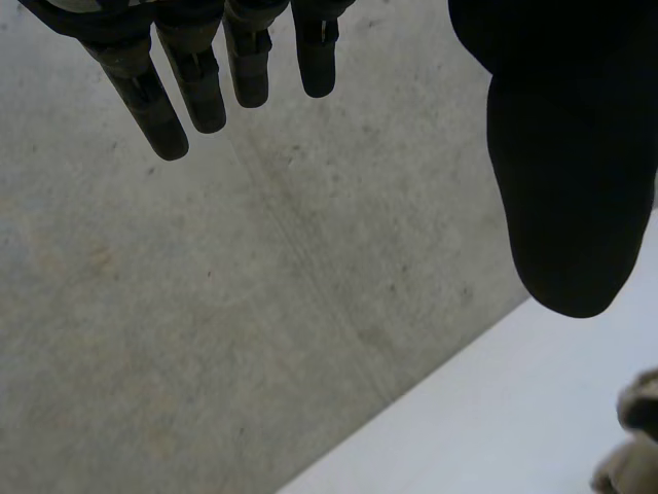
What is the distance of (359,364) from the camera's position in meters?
0.629

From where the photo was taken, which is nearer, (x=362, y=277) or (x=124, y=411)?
(x=124, y=411)

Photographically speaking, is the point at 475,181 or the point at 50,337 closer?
the point at 50,337

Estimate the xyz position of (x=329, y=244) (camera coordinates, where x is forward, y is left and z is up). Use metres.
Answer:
(0.640, 0.001, 0.010)

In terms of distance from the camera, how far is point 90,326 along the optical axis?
1.759 feet

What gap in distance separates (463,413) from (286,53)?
60.0 centimetres

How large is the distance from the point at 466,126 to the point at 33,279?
0.724 metres

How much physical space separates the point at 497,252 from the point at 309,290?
1.148 feet

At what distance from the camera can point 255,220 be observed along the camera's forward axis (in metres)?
0.613

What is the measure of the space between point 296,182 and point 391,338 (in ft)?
0.952

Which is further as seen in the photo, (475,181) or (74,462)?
(475,181)

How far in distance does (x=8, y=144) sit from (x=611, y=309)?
83.4 cm

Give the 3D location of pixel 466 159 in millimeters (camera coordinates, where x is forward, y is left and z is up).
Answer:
(728, -246, 165)

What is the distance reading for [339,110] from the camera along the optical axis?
0.673 m

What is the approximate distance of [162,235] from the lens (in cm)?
57.5

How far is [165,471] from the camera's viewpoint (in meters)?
0.538

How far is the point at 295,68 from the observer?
660 mm

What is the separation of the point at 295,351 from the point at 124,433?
0.250 meters

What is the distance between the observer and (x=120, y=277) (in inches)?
21.77

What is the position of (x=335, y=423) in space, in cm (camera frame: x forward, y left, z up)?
(60.8, -0.9, -26.1)

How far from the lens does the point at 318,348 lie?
615mm
